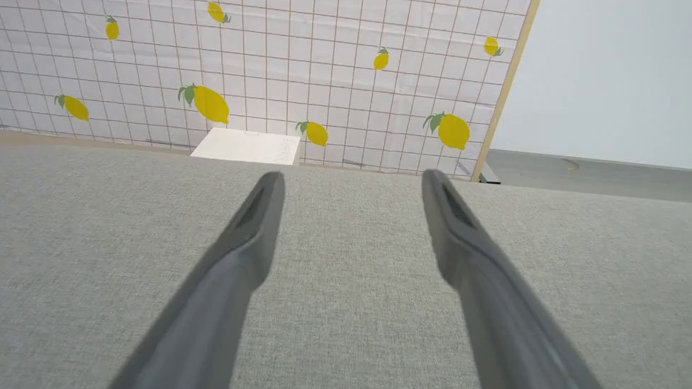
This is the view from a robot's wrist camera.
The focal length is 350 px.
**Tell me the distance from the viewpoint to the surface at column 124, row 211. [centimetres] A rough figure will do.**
About 27cm.

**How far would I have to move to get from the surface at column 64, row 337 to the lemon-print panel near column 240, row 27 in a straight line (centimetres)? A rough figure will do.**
About 71cm.

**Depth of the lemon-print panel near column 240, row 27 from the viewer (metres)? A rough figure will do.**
About 0.73m.

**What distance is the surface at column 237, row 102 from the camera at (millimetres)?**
About 833mm.

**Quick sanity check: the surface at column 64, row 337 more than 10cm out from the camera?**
Yes.

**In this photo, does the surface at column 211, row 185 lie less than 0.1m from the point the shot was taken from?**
No.

